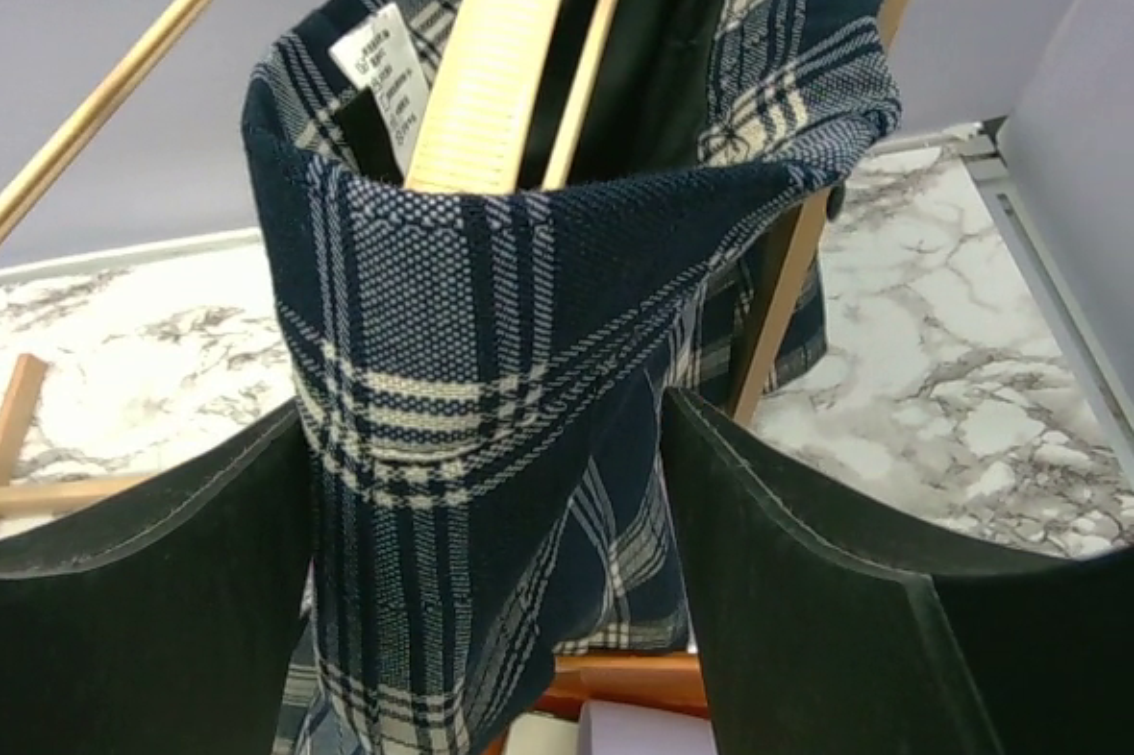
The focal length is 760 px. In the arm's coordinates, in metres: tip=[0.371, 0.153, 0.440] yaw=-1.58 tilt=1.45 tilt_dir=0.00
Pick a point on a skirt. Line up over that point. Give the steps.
Skirt: at (481, 285)
Where the gripper would land: (602, 680)
Gap right in the picture ≈ 0.009 m (as if seen from straight overhead; perspective puts the point's pixel left of the landing spot)
Gap up in the picture ≈ -0.013 m (as if seen from straight overhead; perspective puts the point's pixel above the landing spot)
Picture right, in the arm's axes = (cos(yaw), sin(yaw)) = (cos(-1.58), sin(-1.58)) = (-0.009, -1.000)
Picture up, in the arm's axes = (-sin(yaw), cos(yaw)) = (1.000, -0.009)
Move = gap right × picture right + gap up × picture up = 0.009 × (-0.009, -1.000) + (-0.013) × (1.000, -0.009) = (-0.013, -0.009) m
Goal = tip + move = (0.371, 0.153) + (-0.013, -0.009) = (0.358, 0.144) m
Length of the move = √((-0.013)² + (-0.009)²) = 0.016 m
Lined up already (within 0.02 m)? 0.016 < 0.02, so yes
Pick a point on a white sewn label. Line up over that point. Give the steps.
White sewn label: at (381, 64)
Where the gripper would land: (602, 680)
Gap right in the picture ≈ -0.013 m
Gap up in the picture ≈ 0.050 m
Picture right, in the arm's axes = (cos(yaw), sin(yaw)) = (cos(-1.58), sin(-1.58)) = (-0.009, -1.000)
Picture up, in the arm's axes = (-sin(yaw), cos(yaw)) = (1.000, -0.009)
Move = gap right × picture right + gap up × picture up = -0.013 × (-0.009, -1.000) + 0.050 × (1.000, -0.009) = (0.050, 0.013) m
Goal = tip + move = (0.371, 0.153) + (0.050, 0.013) = (0.421, 0.166) m
Length of the move = √(0.050² + 0.013²) = 0.052 m
Lined up already (within 0.02 m)? 0.052 ≥ 0.02, so no
